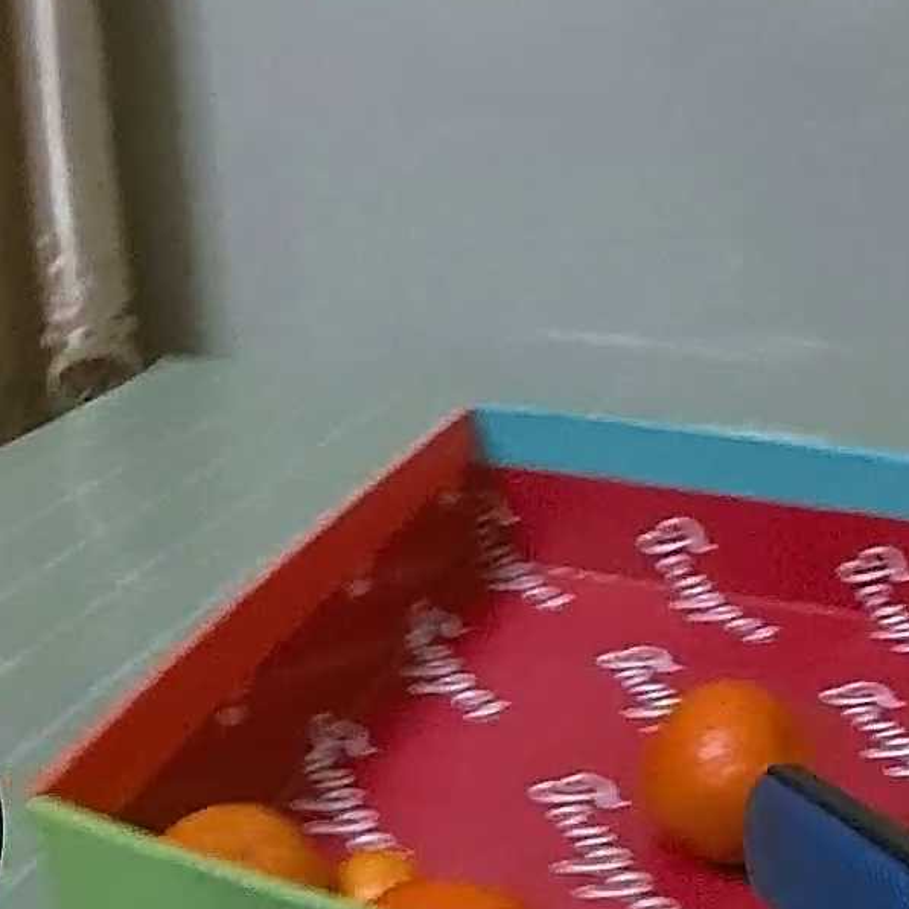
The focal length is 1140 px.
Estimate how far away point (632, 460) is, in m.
0.38
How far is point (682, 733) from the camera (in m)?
0.25
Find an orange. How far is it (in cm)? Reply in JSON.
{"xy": [720, 736], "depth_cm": 24.2}
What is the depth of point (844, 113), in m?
0.53
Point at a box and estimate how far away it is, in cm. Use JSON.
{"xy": [449, 673], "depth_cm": 34.2}
